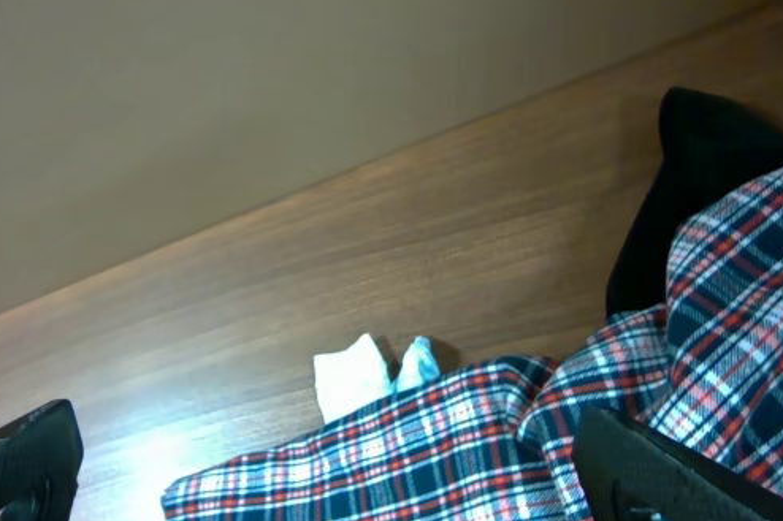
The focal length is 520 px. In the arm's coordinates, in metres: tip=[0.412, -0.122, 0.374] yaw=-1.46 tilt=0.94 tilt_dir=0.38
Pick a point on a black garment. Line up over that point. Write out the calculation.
Black garment: pixel (726, 146)
Going straight down, the gripper lands at: (492, 477)
Error right in the picture ≈ 0.206 m
Error up in the picture ≈ 0.234 m
Picture right, in the arm's axes = (cos(yaw), sin(yaw)) = (cos(-1.46), sin(-1.46)) = (0.111, -0.994)
Picture up, in the arm's axes = (-sin(yaw), cos(yaw)) = (0.994, 0.111)
Move = error right * picture right + error up * picture up = 0.206 * (0.111, -0.994) + 0.234 * (0.994, 0.111) = (0.255, -0.179) m
Target = tip + move = (0.412, -0.122) + (0.255, -0.179) = (0.667, -0.301) m
Distance to move = sqrt(0.255^2 + (-0.179)^2) = 0.312 m
Lined up to begin with (within 0.02 m)? 0.312 >= 0.02, so no
